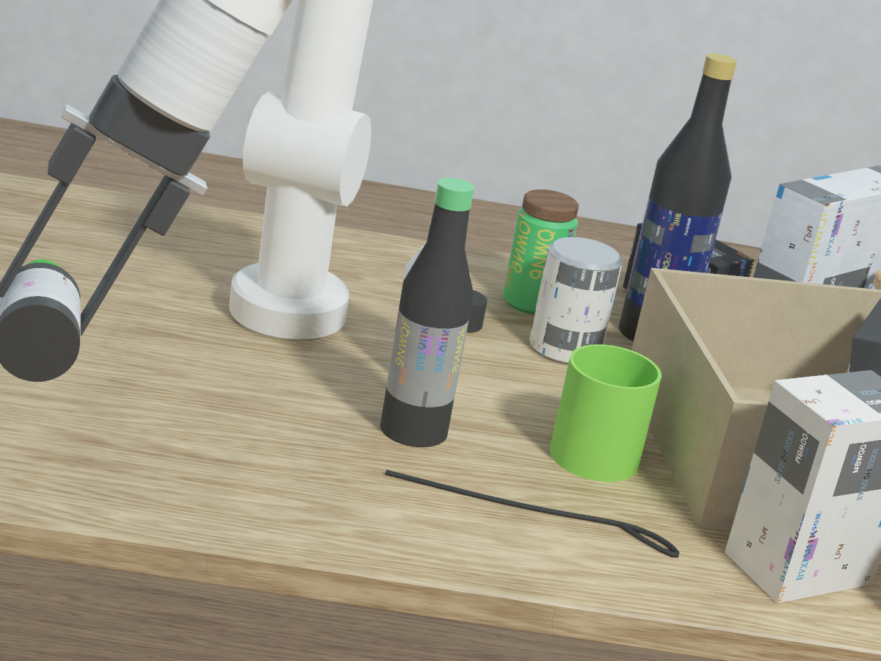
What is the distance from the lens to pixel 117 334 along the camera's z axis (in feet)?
4.447

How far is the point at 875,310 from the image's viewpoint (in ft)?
4.523

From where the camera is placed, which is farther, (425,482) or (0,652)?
(0,652)

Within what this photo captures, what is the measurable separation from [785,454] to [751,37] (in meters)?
2.421

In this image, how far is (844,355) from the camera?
4.769 ft

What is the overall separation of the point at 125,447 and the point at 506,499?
31.2cm

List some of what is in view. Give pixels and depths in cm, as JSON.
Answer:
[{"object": "box", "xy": [813, 489], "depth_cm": 108.4}, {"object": "jar", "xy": [534, 241], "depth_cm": 150.3}]

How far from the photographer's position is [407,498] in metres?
1.181

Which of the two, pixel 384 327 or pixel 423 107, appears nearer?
pixel 384 327

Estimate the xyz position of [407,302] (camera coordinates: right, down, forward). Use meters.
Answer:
(-0.028, -0.023, 1.211)

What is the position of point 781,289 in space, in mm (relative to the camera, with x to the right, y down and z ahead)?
(330, -40, 1410)

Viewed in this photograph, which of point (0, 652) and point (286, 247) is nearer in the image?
point (286, 247)

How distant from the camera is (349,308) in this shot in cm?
148.4

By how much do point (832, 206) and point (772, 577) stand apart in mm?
449

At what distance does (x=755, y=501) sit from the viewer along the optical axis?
114.3 centimetres

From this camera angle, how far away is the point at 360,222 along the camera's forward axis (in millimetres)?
3311

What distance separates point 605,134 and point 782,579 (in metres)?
2.452

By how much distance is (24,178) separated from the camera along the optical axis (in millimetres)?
1657
